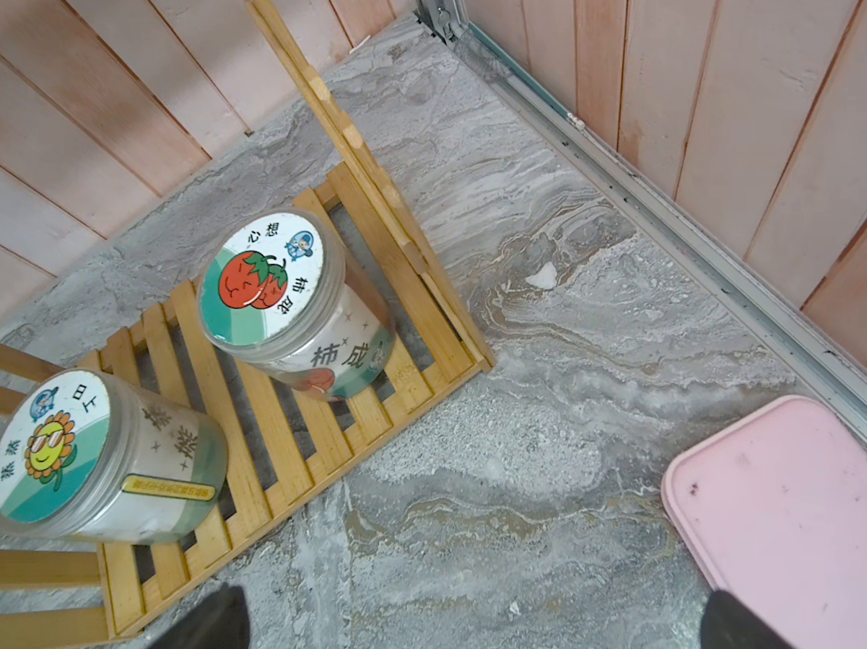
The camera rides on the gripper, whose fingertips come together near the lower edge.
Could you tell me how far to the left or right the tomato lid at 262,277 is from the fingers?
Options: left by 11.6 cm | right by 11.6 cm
left by 11.6 cm
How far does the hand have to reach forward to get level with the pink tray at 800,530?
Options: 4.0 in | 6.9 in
4.0 in
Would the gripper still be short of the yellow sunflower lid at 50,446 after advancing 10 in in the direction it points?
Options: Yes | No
No
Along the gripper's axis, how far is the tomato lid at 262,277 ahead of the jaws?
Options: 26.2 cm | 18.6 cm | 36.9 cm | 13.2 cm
18.6 cm
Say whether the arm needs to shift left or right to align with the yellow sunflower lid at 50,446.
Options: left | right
left
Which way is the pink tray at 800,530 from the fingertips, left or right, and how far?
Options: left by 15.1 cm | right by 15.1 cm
right by 15.1 cm
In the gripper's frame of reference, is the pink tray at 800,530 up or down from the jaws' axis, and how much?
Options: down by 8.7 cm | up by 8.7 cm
down by 8.7 cm
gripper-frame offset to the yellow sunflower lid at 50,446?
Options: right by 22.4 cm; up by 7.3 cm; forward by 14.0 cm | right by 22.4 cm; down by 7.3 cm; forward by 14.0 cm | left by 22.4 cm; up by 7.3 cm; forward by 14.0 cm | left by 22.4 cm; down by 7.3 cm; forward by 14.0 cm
left by 22.4 cm; down by 7.3 cm; forward by 14.0 cm
